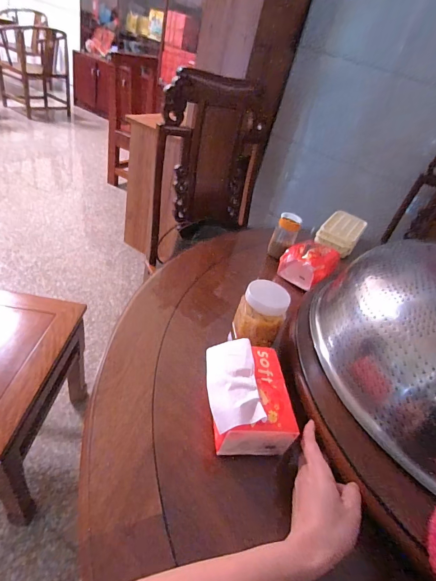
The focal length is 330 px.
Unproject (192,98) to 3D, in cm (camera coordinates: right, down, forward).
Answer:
(-7.7, -59.1, 100.8)

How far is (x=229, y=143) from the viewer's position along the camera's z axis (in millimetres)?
1136

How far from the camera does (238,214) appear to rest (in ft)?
4.27

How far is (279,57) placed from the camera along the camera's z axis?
4.609ft

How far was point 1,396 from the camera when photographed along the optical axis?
717mm

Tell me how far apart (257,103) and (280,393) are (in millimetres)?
1030

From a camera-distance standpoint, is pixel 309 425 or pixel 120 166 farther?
pixel 120 166

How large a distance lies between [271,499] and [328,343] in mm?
234

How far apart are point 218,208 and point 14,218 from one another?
1539 millimetres

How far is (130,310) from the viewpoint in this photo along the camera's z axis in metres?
0.56

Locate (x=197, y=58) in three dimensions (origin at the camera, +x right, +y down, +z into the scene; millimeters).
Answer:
(-87, -980, 1387)

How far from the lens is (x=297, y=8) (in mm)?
1313

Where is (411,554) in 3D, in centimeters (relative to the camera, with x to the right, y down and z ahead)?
(19.5, 26.7, 33.1)

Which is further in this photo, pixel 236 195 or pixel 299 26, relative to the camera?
pixel 299 26

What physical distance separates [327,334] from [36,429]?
2.397 feet

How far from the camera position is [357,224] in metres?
0.97

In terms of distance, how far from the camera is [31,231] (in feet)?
6.53

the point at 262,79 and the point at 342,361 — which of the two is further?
the point at 262,79

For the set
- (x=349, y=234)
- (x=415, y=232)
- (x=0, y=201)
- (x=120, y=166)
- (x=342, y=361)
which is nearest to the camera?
(x=342, y=361)

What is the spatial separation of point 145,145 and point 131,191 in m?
0.27

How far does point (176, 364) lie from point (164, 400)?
64 millimetres

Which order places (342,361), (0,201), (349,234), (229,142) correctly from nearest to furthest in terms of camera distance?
1. (342,361)
2. (349,234)
3. (229,142)
4. (0,201)

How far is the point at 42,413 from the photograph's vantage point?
32.56 inches
